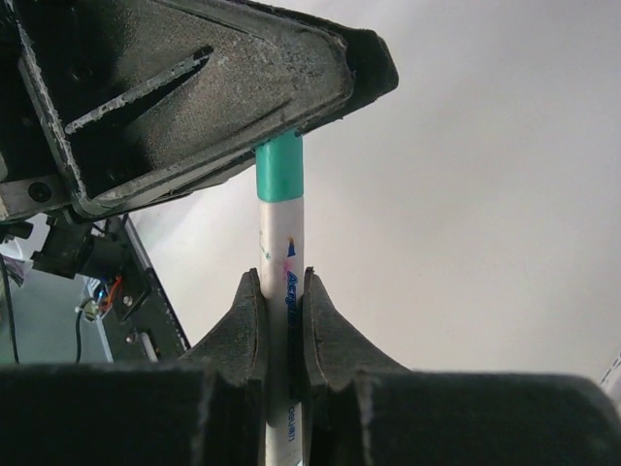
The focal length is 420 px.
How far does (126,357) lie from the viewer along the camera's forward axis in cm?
56.1

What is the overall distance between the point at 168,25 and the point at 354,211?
1.119 feet

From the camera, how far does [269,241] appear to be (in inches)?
4.43

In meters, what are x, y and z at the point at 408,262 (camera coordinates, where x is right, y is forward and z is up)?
(0.090, 0.388, -0.027)

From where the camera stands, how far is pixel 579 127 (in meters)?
0.346

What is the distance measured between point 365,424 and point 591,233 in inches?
13.75

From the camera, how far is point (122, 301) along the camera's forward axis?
0.606 m

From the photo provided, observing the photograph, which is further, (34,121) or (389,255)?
(389,255)

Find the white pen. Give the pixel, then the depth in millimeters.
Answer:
(277, 249), 113 millimeters

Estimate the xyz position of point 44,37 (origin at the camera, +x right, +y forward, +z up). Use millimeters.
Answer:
(-78, 118, 57)

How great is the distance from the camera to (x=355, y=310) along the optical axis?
40.0cm

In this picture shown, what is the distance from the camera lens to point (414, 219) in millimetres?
399

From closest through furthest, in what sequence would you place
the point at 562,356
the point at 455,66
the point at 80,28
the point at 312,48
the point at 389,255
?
the point at 312,48 < the point at 80,28 < the point at 562,356 < the point at 389,255 < the point at 455,66

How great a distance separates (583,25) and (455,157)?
154 mm

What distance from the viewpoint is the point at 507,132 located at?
0.378 meters

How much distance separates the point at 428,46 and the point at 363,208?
0.641ft

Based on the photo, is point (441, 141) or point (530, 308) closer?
point (530, 308)

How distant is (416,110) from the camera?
44.0 centimetres
